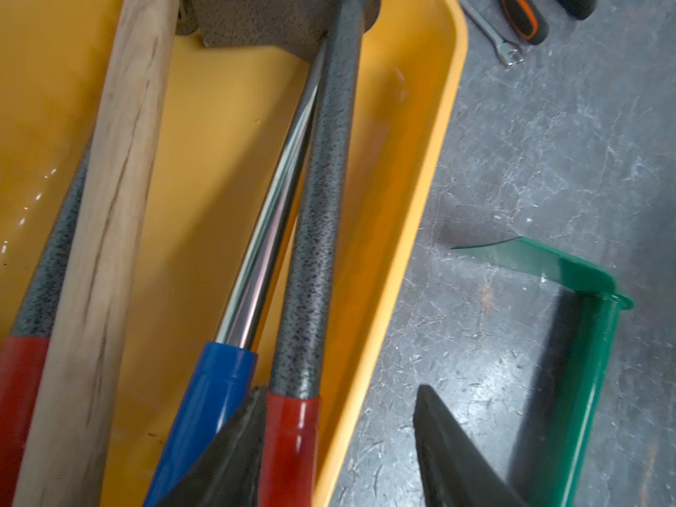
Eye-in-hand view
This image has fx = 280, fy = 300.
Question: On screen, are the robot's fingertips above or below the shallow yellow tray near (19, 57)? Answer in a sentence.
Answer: In the 2D image, the robot's fingertips are below the shallow yellow tray near (19, 57).

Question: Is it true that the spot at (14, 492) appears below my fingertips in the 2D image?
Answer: Yes.

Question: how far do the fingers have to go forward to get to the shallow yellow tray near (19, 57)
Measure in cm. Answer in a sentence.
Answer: The fingertips would come level with the shallow yellow tray near (19, 57) after a forward move of 12.1 centimetres.

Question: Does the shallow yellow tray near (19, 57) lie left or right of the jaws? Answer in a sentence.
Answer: In the photo, the shallow yellow tray near (19, 57) is found to the left of the gripper.

